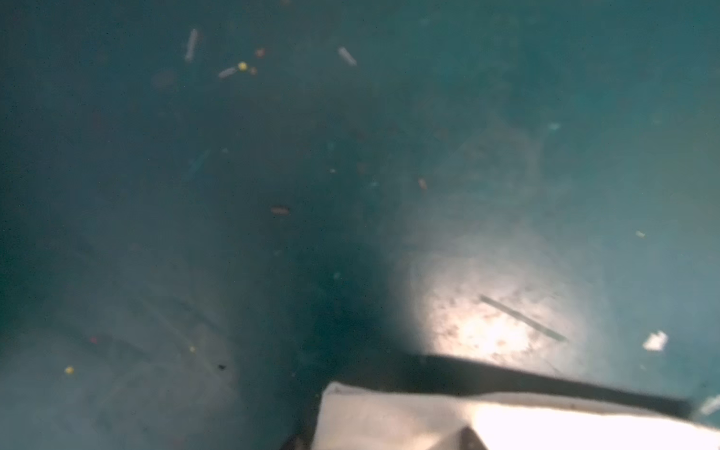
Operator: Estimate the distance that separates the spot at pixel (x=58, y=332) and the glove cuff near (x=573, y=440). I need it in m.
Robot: Roughly 0.137 metres.
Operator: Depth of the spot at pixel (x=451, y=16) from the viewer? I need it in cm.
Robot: I'd say 6.8 centimetres.
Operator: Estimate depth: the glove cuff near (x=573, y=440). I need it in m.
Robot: Around 0.086 metres.
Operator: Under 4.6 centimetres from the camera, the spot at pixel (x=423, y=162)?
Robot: no
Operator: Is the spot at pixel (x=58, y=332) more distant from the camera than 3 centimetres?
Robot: yes
